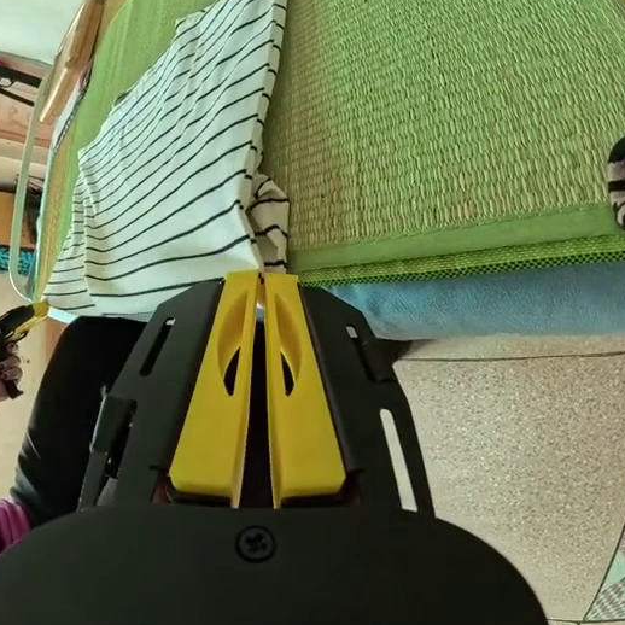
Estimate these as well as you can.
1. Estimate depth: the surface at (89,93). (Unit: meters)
0.641 meters
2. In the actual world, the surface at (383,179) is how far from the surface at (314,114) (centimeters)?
8.1 centimeters
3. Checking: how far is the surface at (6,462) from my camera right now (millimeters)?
2273 millimeters
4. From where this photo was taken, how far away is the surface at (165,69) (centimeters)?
35.3 centimeters
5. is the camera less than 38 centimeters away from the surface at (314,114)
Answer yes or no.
yes
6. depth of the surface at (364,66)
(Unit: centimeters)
18.8 centimeters
